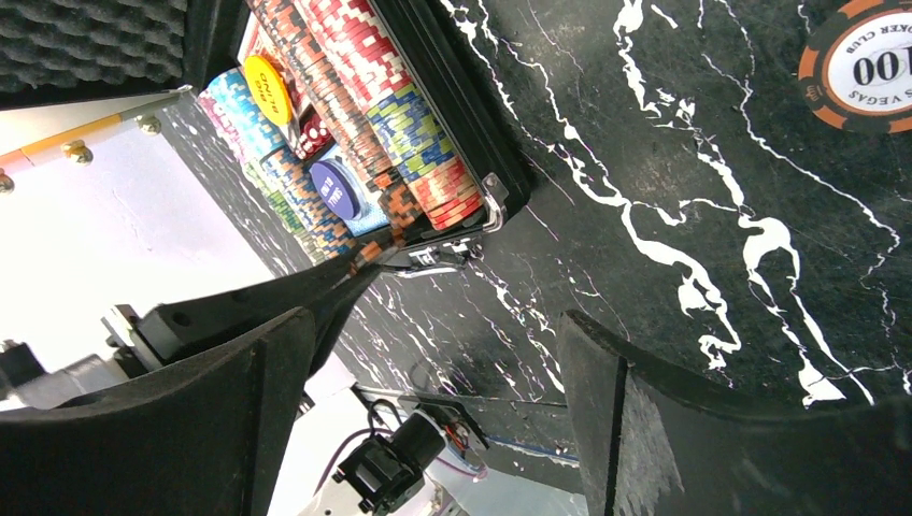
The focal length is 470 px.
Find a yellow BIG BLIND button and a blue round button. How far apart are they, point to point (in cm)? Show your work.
Yellow BIG BLIND button: pixel (264, 80), depth ≈ 31.6 cm
Blue round button: pixel (337, 192), depth ≈ 33.4 cm
Difference in the image plane ≈ 8.7 cm
Depth difference = 33.4 − 31.6 = 1.8 cm
Straight-line distance = √(difference in the image plane² + depth difference²) = √(8.7² + 1.8²) = 8.9 cm
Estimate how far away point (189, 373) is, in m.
0.090
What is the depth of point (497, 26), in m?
0.208
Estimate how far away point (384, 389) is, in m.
0.747
